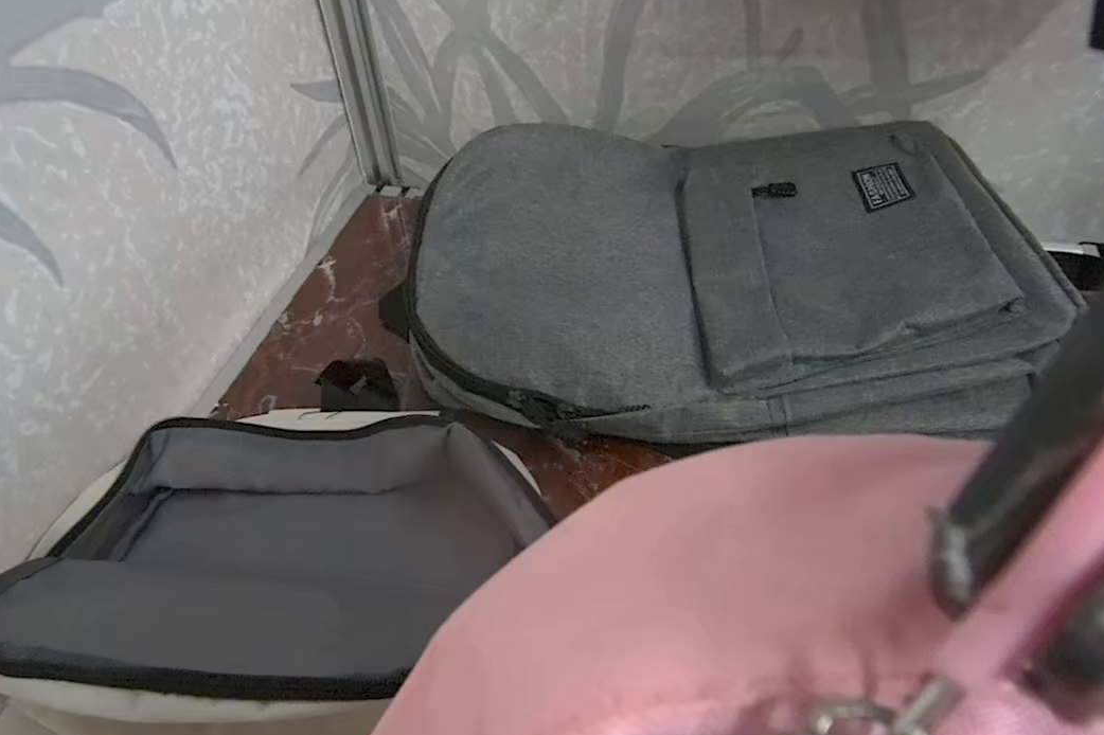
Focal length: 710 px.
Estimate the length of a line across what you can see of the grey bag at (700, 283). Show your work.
True size ≈ 41.2 cm
Opposite edges: (403, 286), (1065, 280)
Size in pixels = √((1065 - 403)² + (286 - 280)²) = 662 px
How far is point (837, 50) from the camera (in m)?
0.578
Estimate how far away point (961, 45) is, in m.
0.548
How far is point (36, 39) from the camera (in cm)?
41.5
